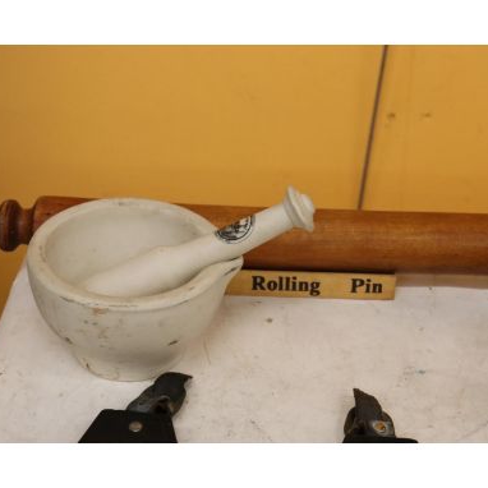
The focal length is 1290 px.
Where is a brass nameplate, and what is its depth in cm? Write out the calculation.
Location: (312, 285)
Edges: (230, 282), (394, 286)
Size in the image = sqrt((394 - 230)^2 + (286 - 282)^2) = 164 px
Physical size: about 12.7 cm
Depth = focal length * physical size / size in the image = 1290 * 12.7 / 164 = 99.9 cm
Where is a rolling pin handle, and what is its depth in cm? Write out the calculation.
Location: (13, 225)
Edges: (9, 249), (15, 201)
Size in the image = sqrt((15 - 9)^2 + (249 - 201)^2) = 48 px
Physical size: about 3.7 cm
Depth = focal length * physical size / size in the image = 1290 * 3.7 / 48 = 99.4 cm
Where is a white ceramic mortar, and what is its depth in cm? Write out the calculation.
Location: (122, 318)
Edges: (40, 229), (193, 336)
Size in the image = sqrt((193 - 40)^2 + (336 - 229)^2) = 187 px
Physical size: about 12.8 cm
Depth = focal length * physical size / size in the image = 1290 * 12.8 / 187 = 88.3 cm
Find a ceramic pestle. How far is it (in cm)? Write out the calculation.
Location: (201, 251)
Edges: (91, 291), (313, 207)
Size in the image = sqrt((313 - 91)^2 + (291 - 207)^2) = 237 px
Physical size: about 16.4 cm
Depth = focal length * physical size / size in the image = 1290 * 16.4 / 237 = 89.3 cm
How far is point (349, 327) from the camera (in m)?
0.976
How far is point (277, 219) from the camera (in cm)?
88.9
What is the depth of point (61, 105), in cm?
112.2
